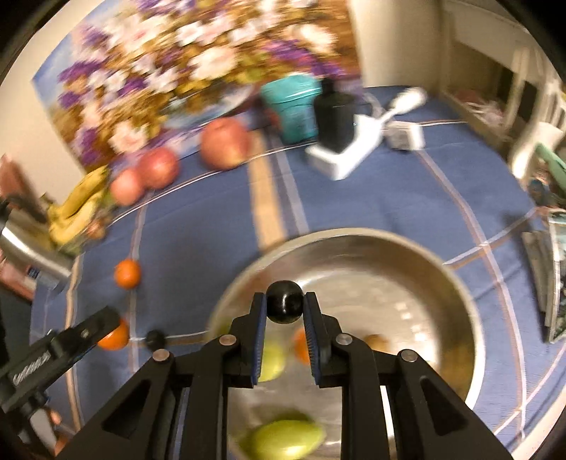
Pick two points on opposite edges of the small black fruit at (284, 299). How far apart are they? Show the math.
True span ≈ 2.4 cm
Edge pixels: (283, 280), (286, 323)
Apparent span = √((286 - 283)² + (323 - 280)²) = 43 px
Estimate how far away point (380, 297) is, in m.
0.16
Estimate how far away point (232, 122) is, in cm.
25.3
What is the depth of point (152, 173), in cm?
28.1
